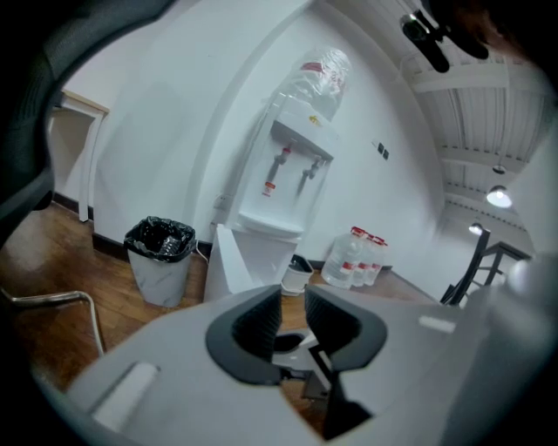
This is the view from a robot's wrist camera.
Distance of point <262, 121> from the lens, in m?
Approximately 0.310 m.
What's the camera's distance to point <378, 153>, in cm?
Approximately 105.5 cm.
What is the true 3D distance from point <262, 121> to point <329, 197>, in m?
Approximately 0.794 m.
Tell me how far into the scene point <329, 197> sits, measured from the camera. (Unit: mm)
Approximately 978 mm.
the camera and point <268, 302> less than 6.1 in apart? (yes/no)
Yes.
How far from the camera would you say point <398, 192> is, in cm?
Approximately 134.3 cm.
